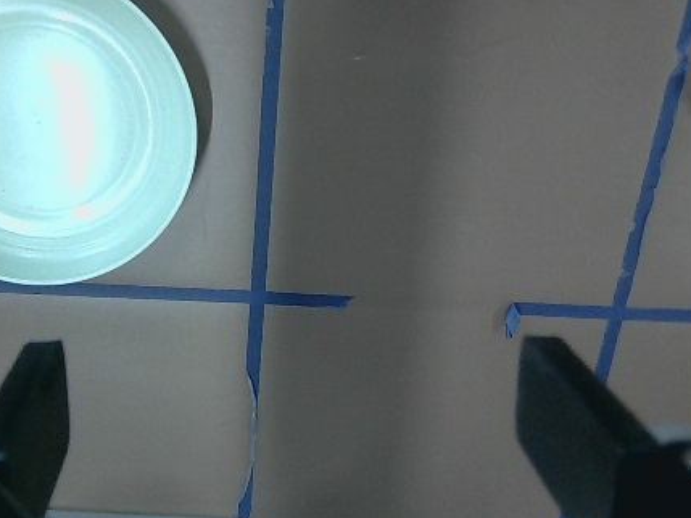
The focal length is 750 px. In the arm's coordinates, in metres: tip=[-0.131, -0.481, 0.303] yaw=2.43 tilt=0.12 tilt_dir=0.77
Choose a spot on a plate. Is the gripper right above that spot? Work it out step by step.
Plate: pixel (28, 111)
Where the gripper would land: (271, 73)
Error right in the picture ≈ -0.146 m
Error up in the picture ≈ -0.019 m
Picture right, in the arm's axes = (cos(yaw), sin(yaw)) = (cos(2.43), sin(2.43)) = (-0.757, 0.653)
Picture up, in the arm's axes = (-sin(yaw), cos(yaw)) = (-0.653, -0.757)
Move = error right × picture right + error up × picture up = -0.146 × (-0.757, 0.653) + (-0.019) × (-0.653, -0.757) = (0.123, -0.081) m
Goal = tip + move = (-0.131, -0.481) + (0.123, -0.081) = (-0.008, -0.562) m
Distance to move = √(0.123² + (-0.081)²) = 0.147 m
Lined up (within 0.02 m)? 0.147 ≥ 0.02, so no
